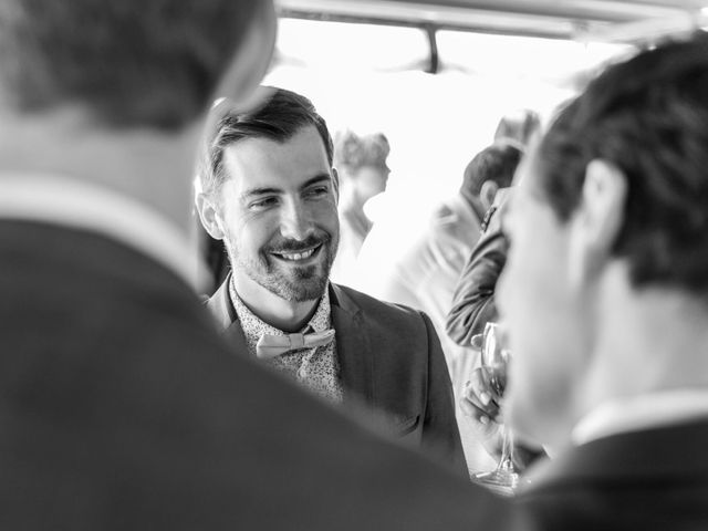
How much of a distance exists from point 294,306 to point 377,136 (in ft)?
10.3

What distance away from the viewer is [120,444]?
1.38 feet

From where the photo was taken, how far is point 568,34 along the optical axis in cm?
815

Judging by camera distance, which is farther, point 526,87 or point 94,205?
point 526,87

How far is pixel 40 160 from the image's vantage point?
47cm

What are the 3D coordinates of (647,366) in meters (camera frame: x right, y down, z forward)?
(0.20, 0.07, 0.74)

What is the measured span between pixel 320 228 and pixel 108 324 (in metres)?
1.48

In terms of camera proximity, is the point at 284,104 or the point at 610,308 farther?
the point at 284,104

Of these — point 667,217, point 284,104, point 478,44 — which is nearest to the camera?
point 667,217

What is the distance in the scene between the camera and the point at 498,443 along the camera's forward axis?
2158 millimetres

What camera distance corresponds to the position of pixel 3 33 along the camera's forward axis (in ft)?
1.64

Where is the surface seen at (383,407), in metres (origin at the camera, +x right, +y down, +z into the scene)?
(0.05, 0.26, 1.92)

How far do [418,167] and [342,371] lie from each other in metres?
5.54

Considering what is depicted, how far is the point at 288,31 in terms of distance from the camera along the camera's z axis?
255 inches

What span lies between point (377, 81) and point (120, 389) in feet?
22.5

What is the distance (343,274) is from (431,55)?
3125mm

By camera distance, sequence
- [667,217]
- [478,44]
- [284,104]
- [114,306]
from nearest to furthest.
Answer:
[114,306] → [667,217] → [284,104] → [478,44]

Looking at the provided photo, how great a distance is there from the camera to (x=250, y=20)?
0.53 m

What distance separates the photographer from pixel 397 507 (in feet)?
1.48

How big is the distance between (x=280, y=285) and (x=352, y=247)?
2742 mm

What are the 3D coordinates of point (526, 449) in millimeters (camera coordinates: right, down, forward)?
(331, 354, 2041)

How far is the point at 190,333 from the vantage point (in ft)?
1.45

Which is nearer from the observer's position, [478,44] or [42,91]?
[42,91]
